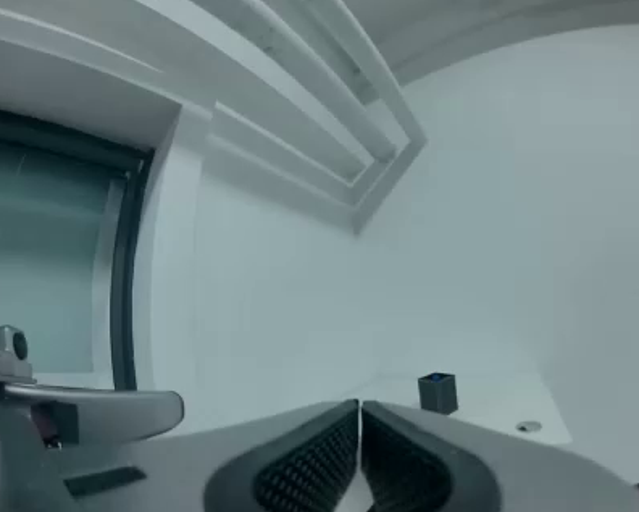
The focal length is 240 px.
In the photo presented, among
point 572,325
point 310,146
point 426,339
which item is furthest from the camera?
point 310,146

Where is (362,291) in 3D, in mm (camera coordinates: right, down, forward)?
(236, 198, 1331)

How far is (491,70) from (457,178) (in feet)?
2.409

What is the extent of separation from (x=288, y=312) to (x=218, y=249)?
340 millimetres

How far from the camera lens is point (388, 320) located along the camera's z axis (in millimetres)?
1200

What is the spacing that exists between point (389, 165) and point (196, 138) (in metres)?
1.027

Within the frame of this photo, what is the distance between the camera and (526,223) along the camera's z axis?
2.689 ft

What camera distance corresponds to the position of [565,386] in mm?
589

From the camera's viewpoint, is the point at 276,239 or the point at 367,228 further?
the point at 367,228

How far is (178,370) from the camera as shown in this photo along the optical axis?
1.741 feet

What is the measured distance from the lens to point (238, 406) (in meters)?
0.666

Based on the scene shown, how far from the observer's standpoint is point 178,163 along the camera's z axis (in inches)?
26.08

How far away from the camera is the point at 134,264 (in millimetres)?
704

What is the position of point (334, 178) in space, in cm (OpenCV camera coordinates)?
(8.2, -45.2, 139.8)

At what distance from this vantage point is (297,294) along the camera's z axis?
97.7 centimetres

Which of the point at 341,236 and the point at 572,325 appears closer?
the point at 572,325

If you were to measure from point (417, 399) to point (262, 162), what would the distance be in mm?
1132

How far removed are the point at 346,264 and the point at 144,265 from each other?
35.71 inches

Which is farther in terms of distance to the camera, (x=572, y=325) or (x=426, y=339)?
(x=426, y=339)

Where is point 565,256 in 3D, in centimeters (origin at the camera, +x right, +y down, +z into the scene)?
(98.6, -2.2, 69.0)

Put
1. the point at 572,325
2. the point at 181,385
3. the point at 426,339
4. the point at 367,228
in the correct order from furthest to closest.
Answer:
the point at 367,228
the point at 426,339
the point at 572,325
the point at 181,385

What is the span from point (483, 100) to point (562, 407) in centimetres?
153.9

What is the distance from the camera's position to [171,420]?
0.396 feet
